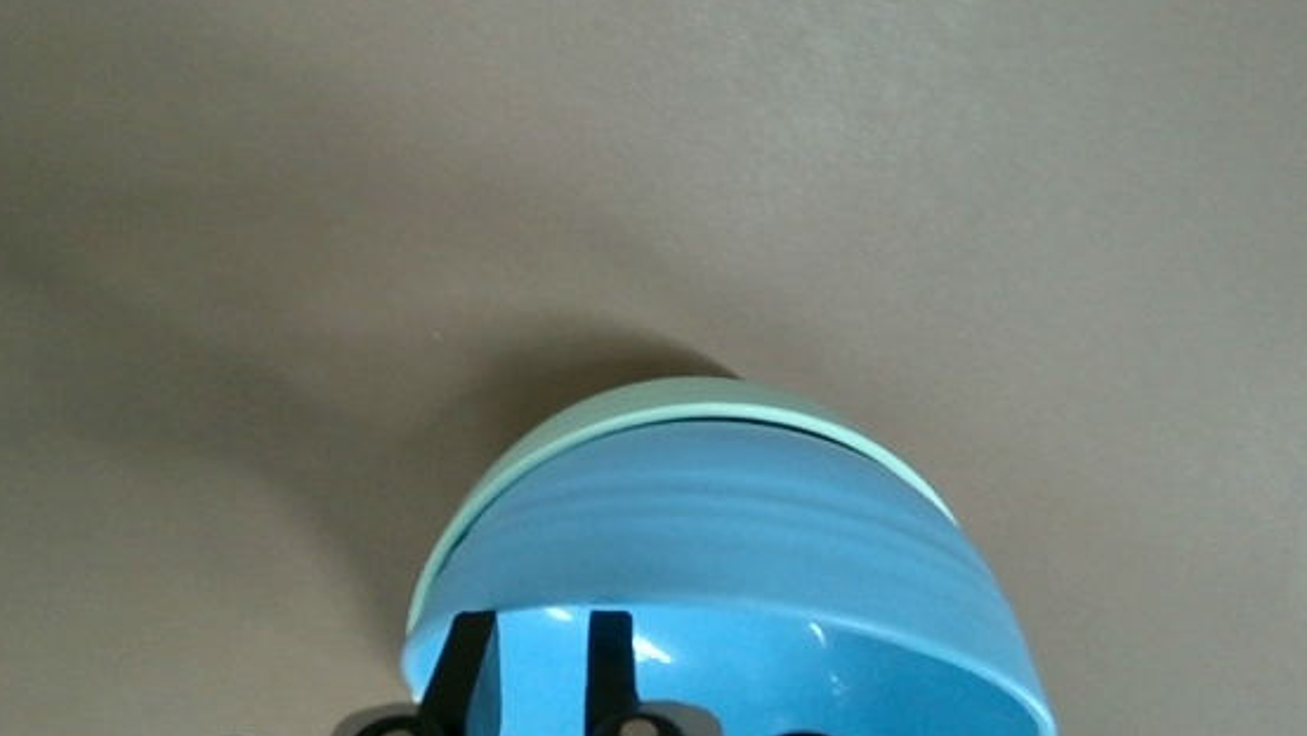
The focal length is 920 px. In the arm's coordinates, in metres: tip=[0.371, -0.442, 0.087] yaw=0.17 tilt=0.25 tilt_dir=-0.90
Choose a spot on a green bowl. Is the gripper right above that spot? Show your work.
Green bowl: at (678, 399)
Going straight down, the gripper lands at: (521, 443)
Gap right in the image ≈ 0.034 m
Gap up in the image ≈ 0.030 m
Image right, in the arm's axes = (cos(yaw), sin(yaw)) = (cos(0.17), sin(0.17)) = (0.986, 0.169)
Image up, in the arm's axes = (-sin(yaw), cos(yaw)) = (-0.169, 0.986)
Move = gap right × image right + gap up × image up = 0.034 × (0.986, 0.169) + 0.030 × (-0.169, 0.986) = (0.028, 0.035) m
Goal = tip + move = (0.371, -0.442) + (0.028, 0.035) = (0.399, -0.407) m
Length of the move = √(0.028² + 0.035²) = 0.045 m
Lined up (within 0.02 m)? 0.045 ≥ 0.02, so no
